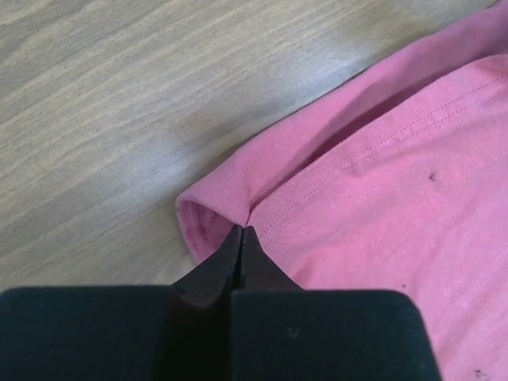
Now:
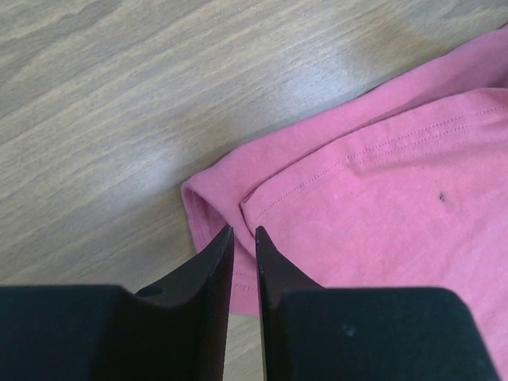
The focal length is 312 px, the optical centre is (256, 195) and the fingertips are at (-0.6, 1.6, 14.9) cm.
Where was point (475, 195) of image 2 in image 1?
[463, 170]
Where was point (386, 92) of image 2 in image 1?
[376, 75]
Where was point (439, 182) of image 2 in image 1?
[431, 163]
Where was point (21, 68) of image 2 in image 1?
[11, 53]
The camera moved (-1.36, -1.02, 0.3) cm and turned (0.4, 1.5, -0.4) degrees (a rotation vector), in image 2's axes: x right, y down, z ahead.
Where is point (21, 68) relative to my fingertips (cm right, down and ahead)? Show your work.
In image 1: (11, 53)
Lens distortion: small
With the camera's turn undone = (11, 53) rotated by (-0.4, -1.5, 0.4) degrees = (-1, 51)
Shift in x = -1 − 21 = -22 px
Pixels from centre = -1 − 256 = -257 px
Depth = (focal length × move right − pixels from centre × move ahead) ÷ shift = (312 × (-1.36) − (-257) × 0.3) ÷ (-22) = (-424.32 − (-77.1)) ÷ (-22) = -347.22 ÷ (-22) = 15.8 cm
Right of the camera ≈ -12.1 cm
Down from the camera ≈ -6.5 cm
From the fingertips = (right, down, depth) − fingertips = (-12.1, -6.5, 15.8) − (-0.6, 1.6, 14.9) = (-11.5, -8.1, 0.9) cm
Between the fingers? no
